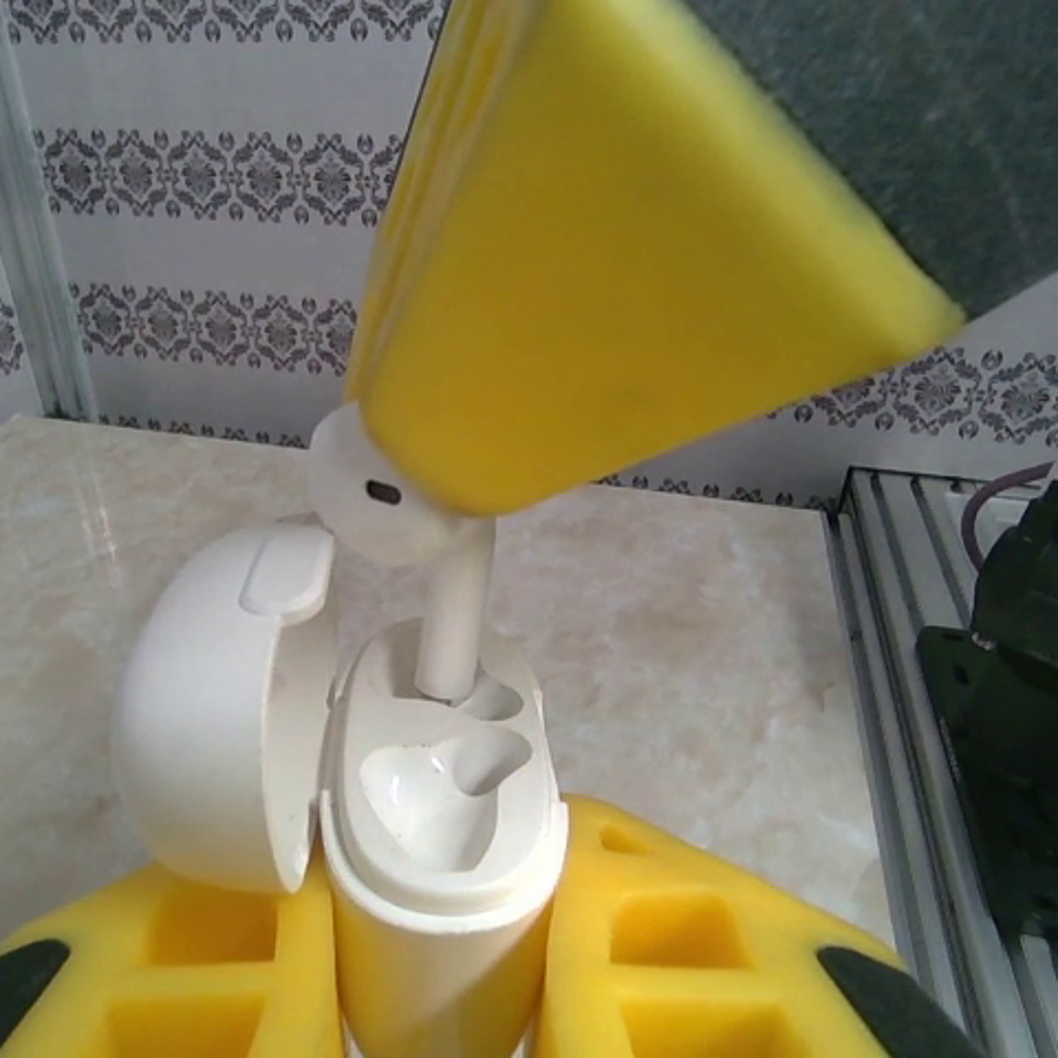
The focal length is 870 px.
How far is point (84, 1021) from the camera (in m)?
0.060
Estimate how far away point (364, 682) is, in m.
0.094
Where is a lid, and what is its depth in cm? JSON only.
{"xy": [223, 695], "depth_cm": 6.8}
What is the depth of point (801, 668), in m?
0.494
